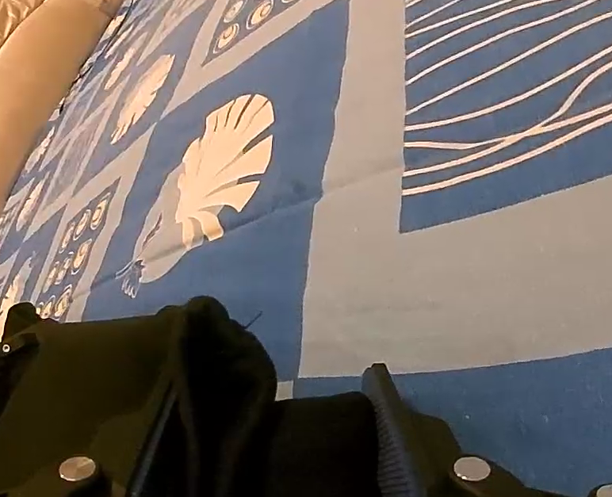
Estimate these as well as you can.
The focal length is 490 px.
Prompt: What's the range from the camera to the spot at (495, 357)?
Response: approx. 11.4 cm

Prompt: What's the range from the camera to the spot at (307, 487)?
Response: approx. 10.5 cm

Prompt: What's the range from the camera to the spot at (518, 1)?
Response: approx. 16.5 cm

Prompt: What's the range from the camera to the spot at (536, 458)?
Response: approx. 9.4 cm

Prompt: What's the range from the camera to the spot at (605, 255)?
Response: approx. 10.4 cm

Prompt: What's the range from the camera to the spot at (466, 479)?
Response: approx. 7.1 cm

